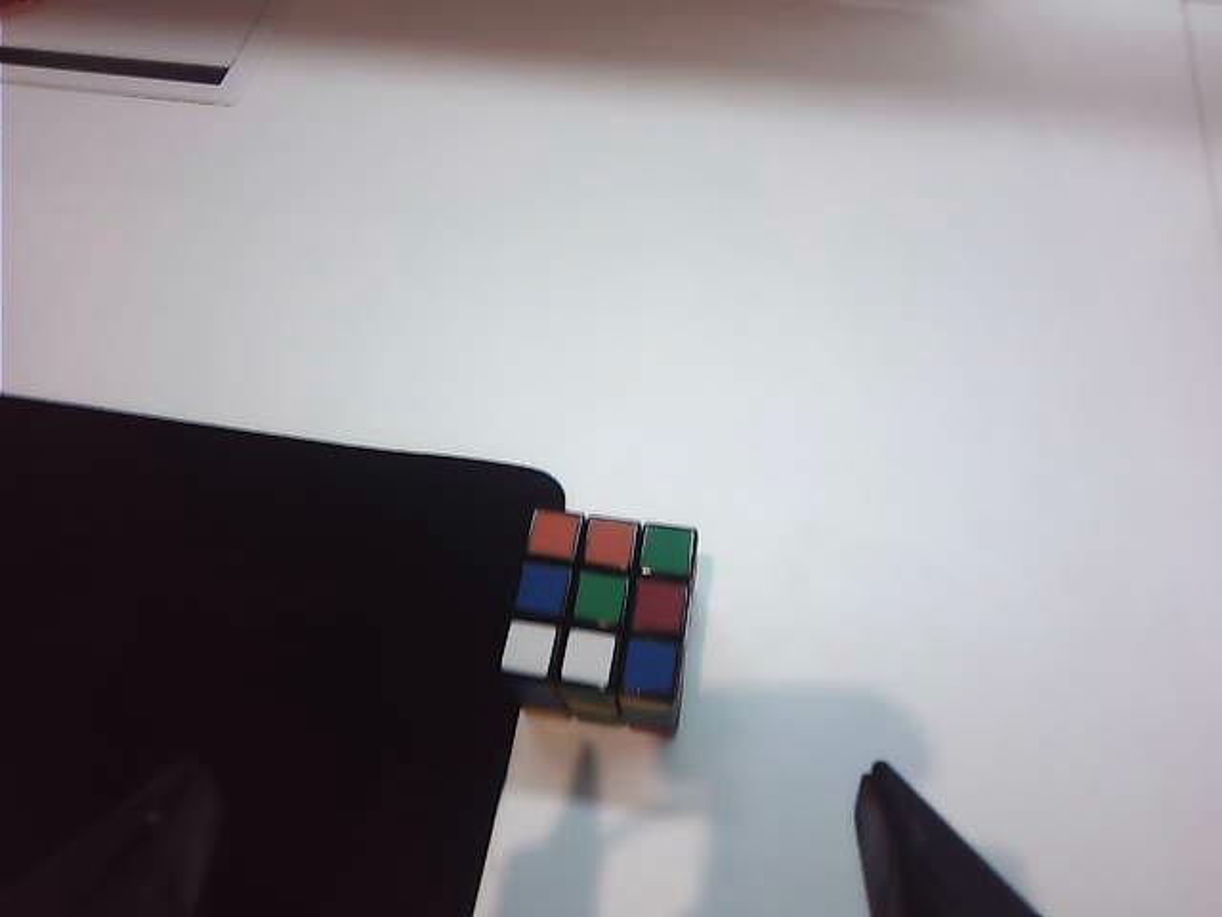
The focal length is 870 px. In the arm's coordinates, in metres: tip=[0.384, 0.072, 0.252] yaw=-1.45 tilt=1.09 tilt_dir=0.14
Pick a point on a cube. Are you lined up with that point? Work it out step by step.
Cube: at (602, 616)
Where the gripper would land if lowered vertically: (615, 914)
Error right in the picture ≈ -0.004 m
Error up in the picture ≈ 0.079 m
Picture right, in the arm's axes = (cos(yaw), sin(yaw)) = (cos(-1.45), sin(-1.45)) = (0.121, -0.993)
Picture up, in the arm's axes = (-sin(yaw), cos(yaw)) = (0.993, 0.121)
Move = error right × picture right + error up × picture up = -0.004 × (0.121, -0.993) + 0.079 × (0.993, 0.121) = (0.078, 0.014) m
Target = tip + move = (0.384, 0.072) + (0.078, 0.014) = (0.462, 0.086) m
Distance to move = √(0.078² + 0.014²) = 0.079 m
Lined up (within 0.02 m)? 0.079 ≥ 0.02, so no
